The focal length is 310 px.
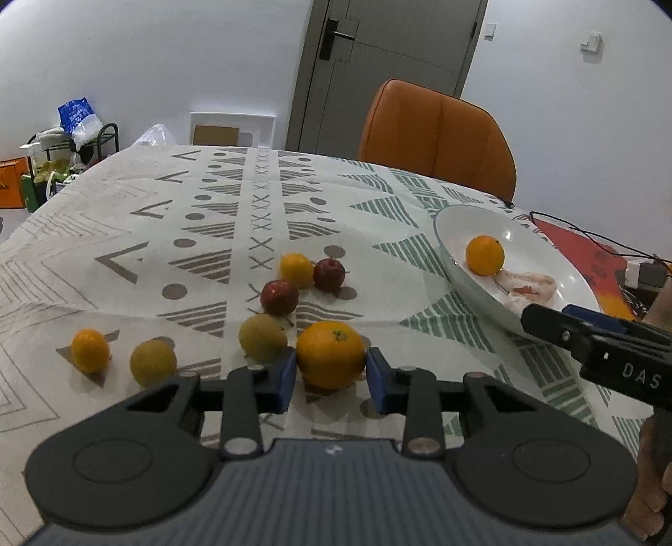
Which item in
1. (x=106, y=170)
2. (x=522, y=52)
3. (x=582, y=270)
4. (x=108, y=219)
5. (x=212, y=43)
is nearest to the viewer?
(x=108, y=219)

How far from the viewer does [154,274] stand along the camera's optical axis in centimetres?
20.5

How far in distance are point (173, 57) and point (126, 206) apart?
1520mm

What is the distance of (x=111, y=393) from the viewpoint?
13.3 centimetres

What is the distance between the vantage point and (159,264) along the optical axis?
211 millimetres

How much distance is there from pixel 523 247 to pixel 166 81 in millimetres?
1749

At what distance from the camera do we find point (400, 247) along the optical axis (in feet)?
0.99

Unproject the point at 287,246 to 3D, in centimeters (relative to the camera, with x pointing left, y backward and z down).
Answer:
(3.8, -25.5, -2.8)

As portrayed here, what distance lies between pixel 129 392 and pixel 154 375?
0.02 m

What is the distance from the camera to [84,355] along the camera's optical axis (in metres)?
0.13

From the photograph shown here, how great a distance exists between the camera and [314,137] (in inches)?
61.59

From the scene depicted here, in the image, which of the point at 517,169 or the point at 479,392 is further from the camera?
the point at 517,169

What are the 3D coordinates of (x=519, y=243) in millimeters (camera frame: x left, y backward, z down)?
(-231, -337, -45)

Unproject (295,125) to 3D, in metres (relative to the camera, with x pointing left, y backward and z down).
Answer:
(0.202, -1.510, -0.824)

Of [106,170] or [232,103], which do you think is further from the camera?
[232,103]

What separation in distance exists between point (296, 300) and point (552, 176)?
45.63 inches

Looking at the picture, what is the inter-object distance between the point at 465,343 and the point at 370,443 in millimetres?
184

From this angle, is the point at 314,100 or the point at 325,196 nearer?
the point at 325,196

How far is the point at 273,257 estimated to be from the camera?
0.24 m

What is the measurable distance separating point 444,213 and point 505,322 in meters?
0.14

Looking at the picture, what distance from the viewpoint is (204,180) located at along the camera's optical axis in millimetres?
338

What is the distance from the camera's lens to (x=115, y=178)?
313mm

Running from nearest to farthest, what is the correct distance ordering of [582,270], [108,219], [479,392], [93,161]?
[479,392], [108,219], [582,270], [93,161]
